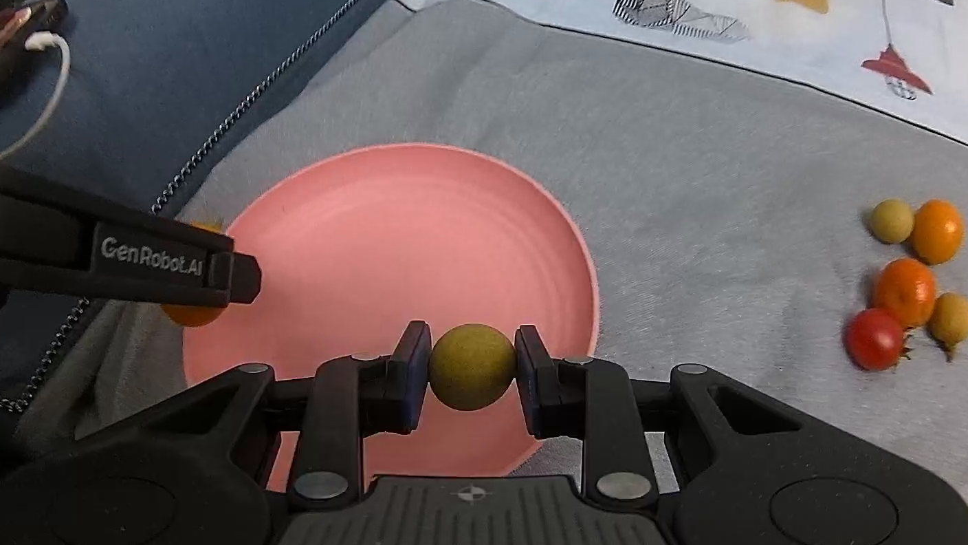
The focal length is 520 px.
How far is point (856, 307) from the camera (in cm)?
21.3
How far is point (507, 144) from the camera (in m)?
0.313
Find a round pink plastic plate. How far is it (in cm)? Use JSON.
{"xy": [373, 240], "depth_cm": 26.5}
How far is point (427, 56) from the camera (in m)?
0.365
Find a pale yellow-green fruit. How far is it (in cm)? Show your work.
Pixel: (472, 361)
Edge pixels: (471, 324), (471, 410)
Span in pixels = 410 - 324 = 86 px
True span: about 2.1 cm
Distance from the camera = focal length * true span / span in pixels = 520 * 2.1 / 86 = 12.7 cm
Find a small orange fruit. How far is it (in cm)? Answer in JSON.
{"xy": [904, 293], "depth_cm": 19.0}
